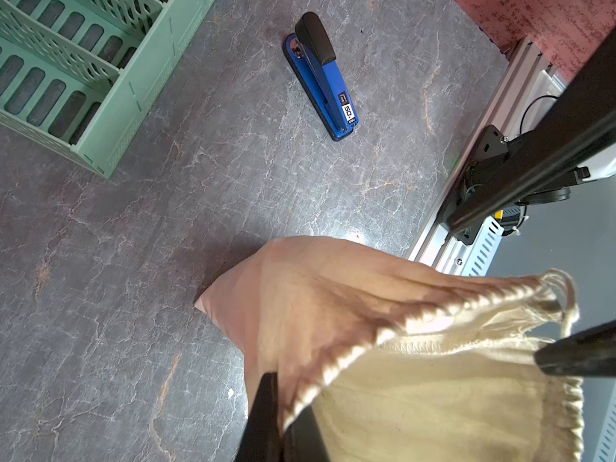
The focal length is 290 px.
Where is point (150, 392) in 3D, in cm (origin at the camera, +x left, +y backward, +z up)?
(17.9, -31.5, -17.1)

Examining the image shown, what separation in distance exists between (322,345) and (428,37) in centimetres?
57.8

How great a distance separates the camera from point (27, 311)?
0.915ft

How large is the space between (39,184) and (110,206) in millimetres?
74

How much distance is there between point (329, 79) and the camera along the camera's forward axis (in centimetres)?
37.9

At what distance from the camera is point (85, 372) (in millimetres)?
294

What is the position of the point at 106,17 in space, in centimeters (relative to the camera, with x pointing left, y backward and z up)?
(24.3, -31.7, 24.0)

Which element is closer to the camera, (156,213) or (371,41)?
(156,213)

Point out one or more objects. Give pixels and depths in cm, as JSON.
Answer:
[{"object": "stapler", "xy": [322, 78], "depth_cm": 38.5}, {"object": "rack", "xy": [51, 70], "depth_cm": 29.8}, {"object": "counter", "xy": [51, 300], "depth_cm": 28.7}]

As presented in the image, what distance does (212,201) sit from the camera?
357mm

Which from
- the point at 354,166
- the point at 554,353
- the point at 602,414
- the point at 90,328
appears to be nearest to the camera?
the point at 554,353

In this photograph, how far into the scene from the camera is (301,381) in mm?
81

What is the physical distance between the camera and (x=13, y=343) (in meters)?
0.273

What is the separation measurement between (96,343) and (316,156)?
1.135 ft

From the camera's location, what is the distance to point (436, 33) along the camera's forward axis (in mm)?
515

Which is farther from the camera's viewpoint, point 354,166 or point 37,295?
point 354,166

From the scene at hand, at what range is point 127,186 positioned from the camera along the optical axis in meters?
0.322
